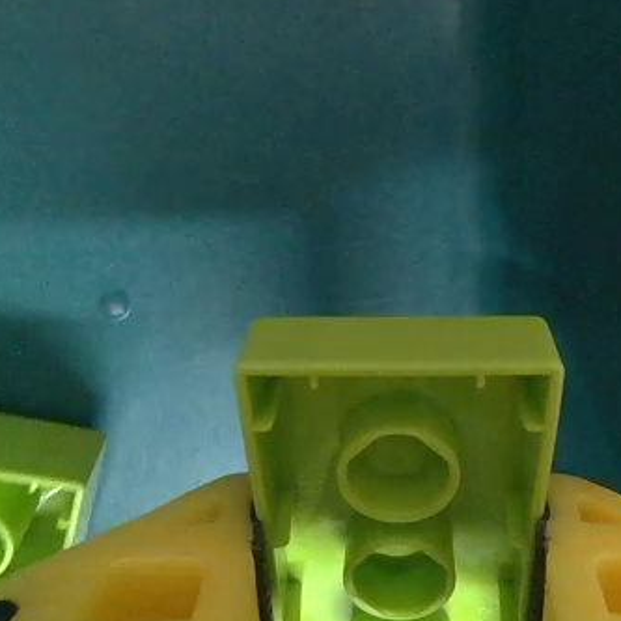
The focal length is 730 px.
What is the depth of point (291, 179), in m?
0.133
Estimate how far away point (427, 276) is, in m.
0.140
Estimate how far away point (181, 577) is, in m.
0.068
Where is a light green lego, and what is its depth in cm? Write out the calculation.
Location: (401, 433)
Endpoints: (256, 508), (543, 508)
Apparent span = 543 - 256 = 287 px
Real span ≈ 3.1 cm
Distance from the camera = focal length * real span / apparent span = 730 * 3.1 / 287 = 7.9 cm
